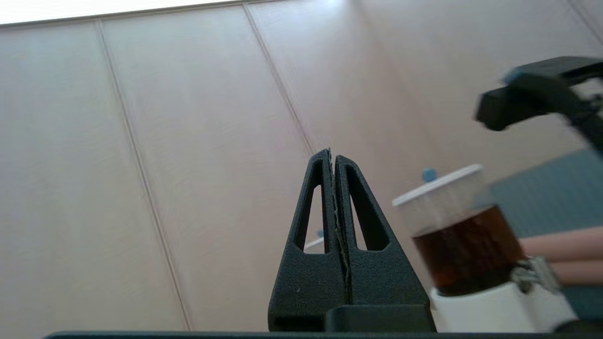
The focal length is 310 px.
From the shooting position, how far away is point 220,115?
3.679 ft

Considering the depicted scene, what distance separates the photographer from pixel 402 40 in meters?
1.426

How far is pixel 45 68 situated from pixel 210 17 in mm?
615

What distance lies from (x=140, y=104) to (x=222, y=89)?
0.292 meters

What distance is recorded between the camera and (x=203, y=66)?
116.5cm

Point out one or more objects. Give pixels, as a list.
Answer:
- dispenser [471,244]

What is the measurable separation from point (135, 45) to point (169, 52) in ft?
0.386

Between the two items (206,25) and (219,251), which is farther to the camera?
(206,25)

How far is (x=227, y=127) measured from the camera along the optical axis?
1116 millimetres

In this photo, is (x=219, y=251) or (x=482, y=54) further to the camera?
(x=482, y=54)

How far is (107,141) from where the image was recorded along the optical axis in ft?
3.234

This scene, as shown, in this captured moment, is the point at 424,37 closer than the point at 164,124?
No

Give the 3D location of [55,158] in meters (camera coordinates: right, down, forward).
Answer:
(-0.768, -0.042, 0.933)

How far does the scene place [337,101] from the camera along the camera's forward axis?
4.165 feet

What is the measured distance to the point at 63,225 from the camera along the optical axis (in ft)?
2.913

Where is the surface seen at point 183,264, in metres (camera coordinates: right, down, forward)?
(-0.375, 0.292, 0.954)

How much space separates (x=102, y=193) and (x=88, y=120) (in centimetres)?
25.5

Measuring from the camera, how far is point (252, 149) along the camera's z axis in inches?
43.82
